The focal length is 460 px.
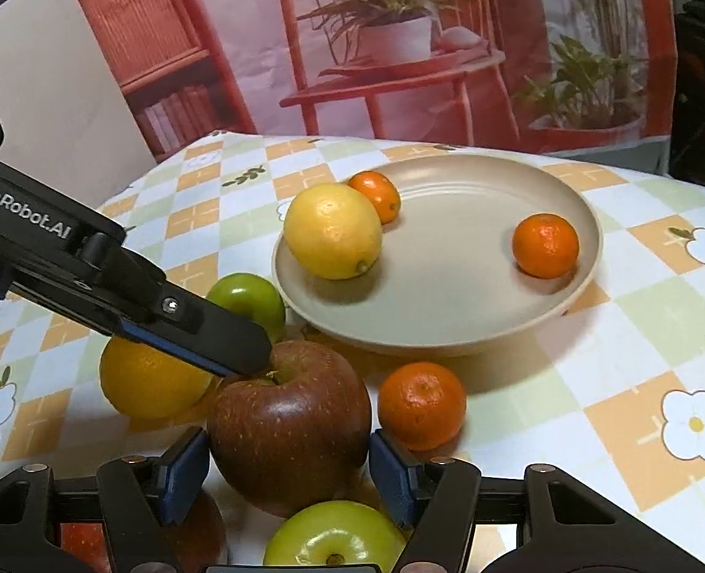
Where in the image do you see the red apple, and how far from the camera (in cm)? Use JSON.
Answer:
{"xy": [289, 419], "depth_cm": 12.2}

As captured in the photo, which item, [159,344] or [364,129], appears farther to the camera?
[364,129]

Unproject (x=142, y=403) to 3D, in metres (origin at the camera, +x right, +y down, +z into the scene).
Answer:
(-0.099, 0.054, 0.197)

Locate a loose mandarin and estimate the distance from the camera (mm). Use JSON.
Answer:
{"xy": [421, 404], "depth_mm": 174}

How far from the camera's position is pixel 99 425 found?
0.231 m

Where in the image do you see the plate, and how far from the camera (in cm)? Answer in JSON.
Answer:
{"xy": [434, 302], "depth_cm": 24.7}

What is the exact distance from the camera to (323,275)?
25.9cm

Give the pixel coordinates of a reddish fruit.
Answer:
(200, 530)

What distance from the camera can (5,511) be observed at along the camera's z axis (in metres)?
0.060

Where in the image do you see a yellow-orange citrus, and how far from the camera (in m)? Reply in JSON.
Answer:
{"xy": [151, 382], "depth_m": 0.195}

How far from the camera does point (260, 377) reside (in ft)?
0.473

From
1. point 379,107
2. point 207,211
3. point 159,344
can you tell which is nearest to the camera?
point 159,344

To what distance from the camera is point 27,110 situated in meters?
0.944

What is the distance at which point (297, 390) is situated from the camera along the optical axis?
0.128 m

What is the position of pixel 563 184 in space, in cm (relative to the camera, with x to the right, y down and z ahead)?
(13.7, -6.7, 27.0)

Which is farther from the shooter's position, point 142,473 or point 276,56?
point 276,56

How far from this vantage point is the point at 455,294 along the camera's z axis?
24.7cm

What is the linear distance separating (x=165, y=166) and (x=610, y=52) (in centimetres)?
94.6

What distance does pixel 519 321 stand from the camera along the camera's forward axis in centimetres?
21.9

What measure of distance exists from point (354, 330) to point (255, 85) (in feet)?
2.292

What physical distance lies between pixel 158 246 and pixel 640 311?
1.235 feet

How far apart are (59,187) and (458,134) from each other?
41.60 inches

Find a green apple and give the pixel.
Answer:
(249, 302)
